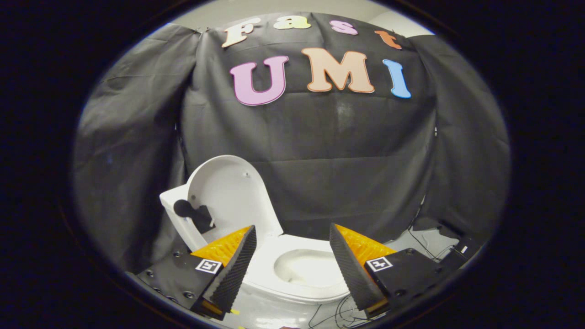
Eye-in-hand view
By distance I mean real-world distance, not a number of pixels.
Quick check: how far is point (178,168) from point (256,259)? Approx. 24.1in.
Point to the open bowl, then give the depth in inches. Write "n/a" for anything that's not in the picture. (304,269), 17.2in
Answer this for the image: point (290,188) closer to the camera than point (336,102)? Nope.
